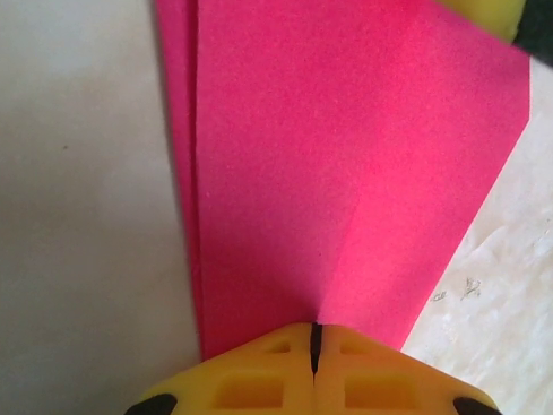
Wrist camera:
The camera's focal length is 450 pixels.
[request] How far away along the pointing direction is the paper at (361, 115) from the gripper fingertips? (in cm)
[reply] 1.2
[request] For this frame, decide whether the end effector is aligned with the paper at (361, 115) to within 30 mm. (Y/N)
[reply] N
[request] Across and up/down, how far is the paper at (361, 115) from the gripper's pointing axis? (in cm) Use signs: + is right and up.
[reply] (0.9, 4.7)
